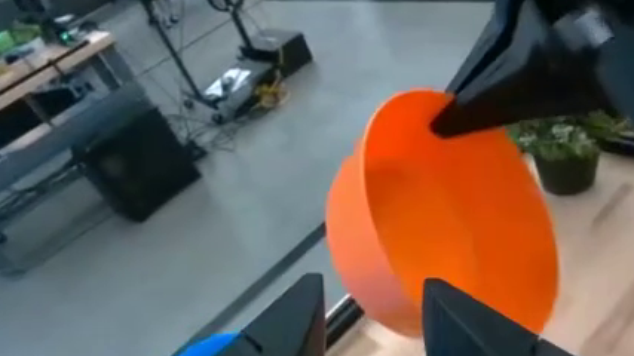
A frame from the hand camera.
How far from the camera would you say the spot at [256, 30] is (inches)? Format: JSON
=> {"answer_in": 152.7}
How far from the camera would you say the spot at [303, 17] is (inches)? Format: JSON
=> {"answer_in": 174.2}
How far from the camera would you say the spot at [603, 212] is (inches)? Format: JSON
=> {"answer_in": 21.6}
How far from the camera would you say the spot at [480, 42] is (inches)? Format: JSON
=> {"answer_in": 8.9}
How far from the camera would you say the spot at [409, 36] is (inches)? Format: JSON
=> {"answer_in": 133.1}
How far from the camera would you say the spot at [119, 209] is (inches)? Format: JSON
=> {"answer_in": 105.4}
